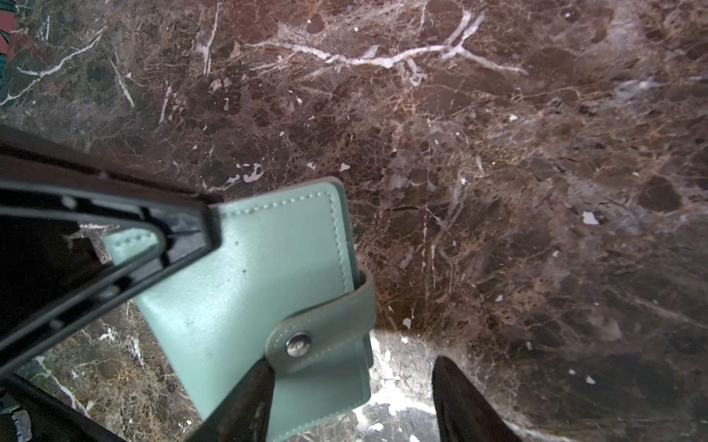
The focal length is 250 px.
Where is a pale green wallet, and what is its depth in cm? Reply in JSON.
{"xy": [281, 283], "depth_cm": 8.6}
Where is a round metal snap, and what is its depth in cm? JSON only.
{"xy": [298, 344], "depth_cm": 8.8}
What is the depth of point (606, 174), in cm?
13.4
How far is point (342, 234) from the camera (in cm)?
8.8
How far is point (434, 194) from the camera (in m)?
0.163
